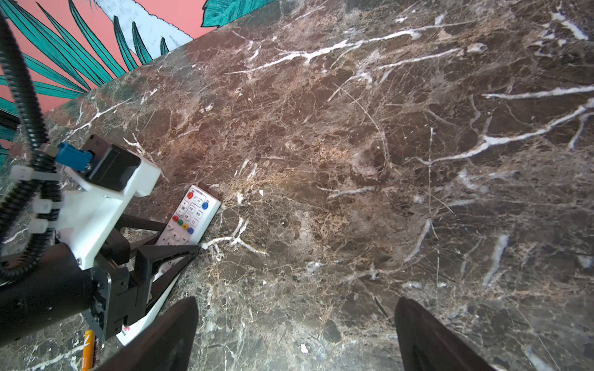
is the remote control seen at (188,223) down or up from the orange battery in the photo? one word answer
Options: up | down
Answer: up
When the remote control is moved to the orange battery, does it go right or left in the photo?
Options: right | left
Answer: left
